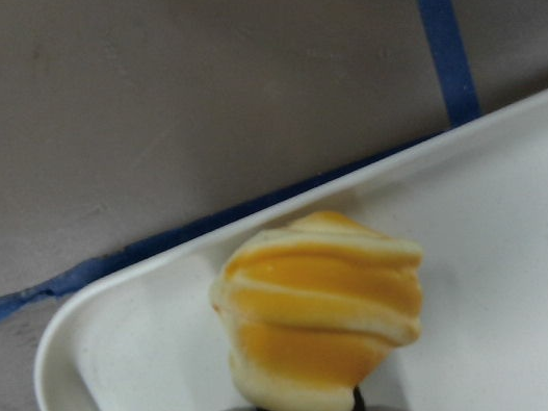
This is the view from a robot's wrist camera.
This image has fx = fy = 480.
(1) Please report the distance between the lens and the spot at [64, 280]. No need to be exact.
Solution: about 151 millimeters
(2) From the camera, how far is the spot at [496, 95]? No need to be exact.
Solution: about 150 millimeters
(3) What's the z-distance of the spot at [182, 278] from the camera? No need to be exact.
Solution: about 151 millimeters
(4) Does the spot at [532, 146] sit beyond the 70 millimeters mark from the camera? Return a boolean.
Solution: true
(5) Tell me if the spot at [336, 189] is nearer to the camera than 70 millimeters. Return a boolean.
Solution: false
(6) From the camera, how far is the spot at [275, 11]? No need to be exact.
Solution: about 142 millimeters
